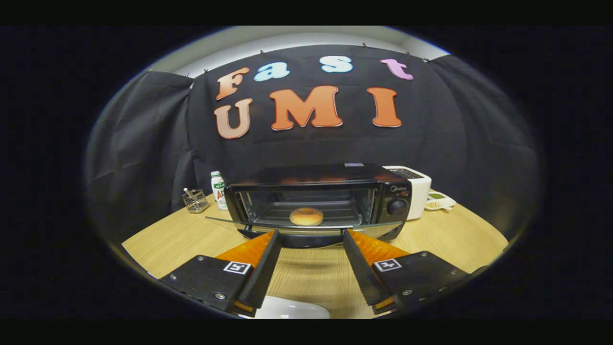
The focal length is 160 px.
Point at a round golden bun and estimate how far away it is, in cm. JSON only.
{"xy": [306, 216], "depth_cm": 33.5}
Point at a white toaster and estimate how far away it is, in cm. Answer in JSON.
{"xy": [415, 191], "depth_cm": 35.6}
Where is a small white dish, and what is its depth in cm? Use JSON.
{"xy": [439, 201], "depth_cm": 45.8}
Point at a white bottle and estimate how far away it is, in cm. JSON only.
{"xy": [219, 191], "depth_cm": 57.5}
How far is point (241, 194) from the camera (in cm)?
31.0
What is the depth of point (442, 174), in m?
0.714
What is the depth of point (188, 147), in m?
0.918
